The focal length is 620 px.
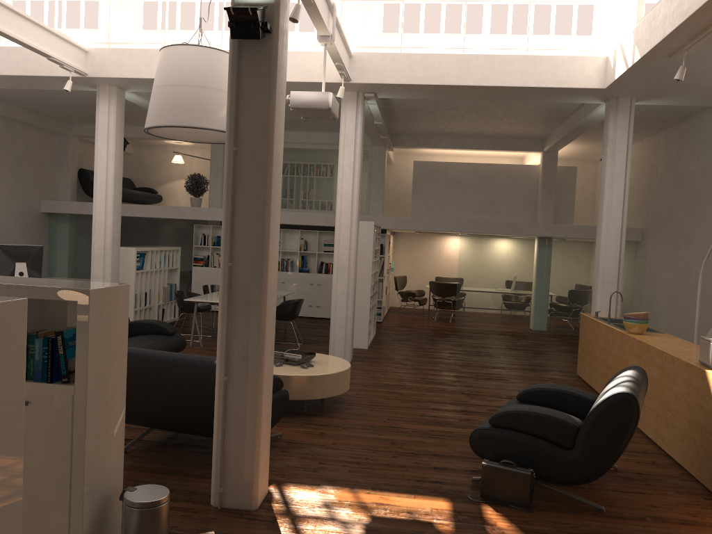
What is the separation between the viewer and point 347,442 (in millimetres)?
7040

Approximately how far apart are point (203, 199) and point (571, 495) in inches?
742

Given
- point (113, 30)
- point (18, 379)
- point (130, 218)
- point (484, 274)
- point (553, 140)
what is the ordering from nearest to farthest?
1. point (18, 379)
2. point (113, 30)
3. point (553, 140)
4. point (484, 274)
5. point (130, 218)

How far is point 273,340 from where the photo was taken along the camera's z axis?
5430mm

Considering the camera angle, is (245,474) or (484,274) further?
(484,274)

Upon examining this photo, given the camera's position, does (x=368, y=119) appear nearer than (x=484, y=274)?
Yes

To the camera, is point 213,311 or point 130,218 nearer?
point 213,311

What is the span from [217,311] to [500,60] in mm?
11094

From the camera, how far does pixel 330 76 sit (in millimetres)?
10567

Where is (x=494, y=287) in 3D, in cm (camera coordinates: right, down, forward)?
(378, 56, 1690)

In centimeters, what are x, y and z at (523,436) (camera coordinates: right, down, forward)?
(155, 157, 573)

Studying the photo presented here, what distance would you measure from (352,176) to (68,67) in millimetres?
5188

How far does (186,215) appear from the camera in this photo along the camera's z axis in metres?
17.4

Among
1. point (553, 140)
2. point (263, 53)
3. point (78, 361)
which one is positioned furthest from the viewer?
point (553, 140)

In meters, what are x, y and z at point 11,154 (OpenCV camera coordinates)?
(-9.23, -3.03, 16.53)

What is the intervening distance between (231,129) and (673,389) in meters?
5.68

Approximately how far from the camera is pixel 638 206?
53.9ft

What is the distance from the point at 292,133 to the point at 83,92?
5.80 metres

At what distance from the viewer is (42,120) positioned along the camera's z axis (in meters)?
17.2

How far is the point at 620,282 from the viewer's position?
35.7 ft

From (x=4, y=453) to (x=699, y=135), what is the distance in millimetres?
13741

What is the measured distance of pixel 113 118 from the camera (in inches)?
466

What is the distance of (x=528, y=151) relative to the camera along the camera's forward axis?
17.2 meters
